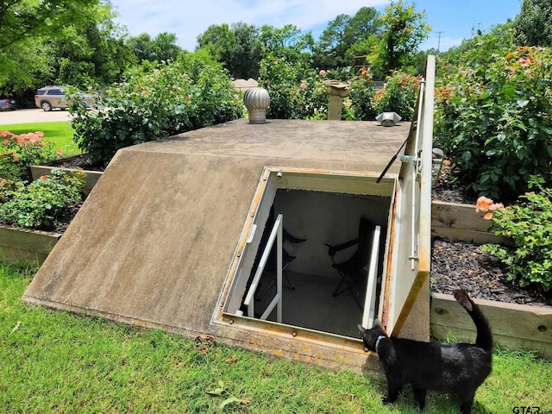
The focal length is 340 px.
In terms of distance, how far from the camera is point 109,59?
3084 centimetres

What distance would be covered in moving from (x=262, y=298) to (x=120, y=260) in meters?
2.51

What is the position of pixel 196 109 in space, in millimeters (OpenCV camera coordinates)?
(-1603, -1967, 6785)

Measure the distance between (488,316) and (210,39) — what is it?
65345mm

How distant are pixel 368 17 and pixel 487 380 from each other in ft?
297

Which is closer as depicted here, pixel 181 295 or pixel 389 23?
pixel 181 295

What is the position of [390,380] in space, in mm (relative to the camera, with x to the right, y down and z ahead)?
(690, 1050, 2039)

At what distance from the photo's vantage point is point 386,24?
1317 cm

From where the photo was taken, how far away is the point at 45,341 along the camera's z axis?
264cm

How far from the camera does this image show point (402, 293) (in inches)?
77.7

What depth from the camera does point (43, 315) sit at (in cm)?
291

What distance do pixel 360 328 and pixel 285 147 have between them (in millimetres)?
2907

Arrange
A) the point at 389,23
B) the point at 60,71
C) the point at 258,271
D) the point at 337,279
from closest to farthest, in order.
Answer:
the point at 258,271 < the point at 337,279 < the point at 389,23 < the point at 60,71

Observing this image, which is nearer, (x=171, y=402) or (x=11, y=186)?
(x=171, y=402)

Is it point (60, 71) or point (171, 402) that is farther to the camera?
point (60, 71)

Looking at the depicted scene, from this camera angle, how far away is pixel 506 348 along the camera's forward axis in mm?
2561

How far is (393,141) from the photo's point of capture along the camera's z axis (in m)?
5.23

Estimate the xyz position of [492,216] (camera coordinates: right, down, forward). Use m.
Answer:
(1.97, 0.08, 3.07)

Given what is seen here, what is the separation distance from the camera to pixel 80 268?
3191mm

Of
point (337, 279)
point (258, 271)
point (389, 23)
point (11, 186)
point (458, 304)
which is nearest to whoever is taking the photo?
point (458, 304)

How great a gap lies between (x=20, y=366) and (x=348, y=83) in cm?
912

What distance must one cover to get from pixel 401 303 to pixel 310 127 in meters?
5.36

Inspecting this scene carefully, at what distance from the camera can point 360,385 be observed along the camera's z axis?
2170mm
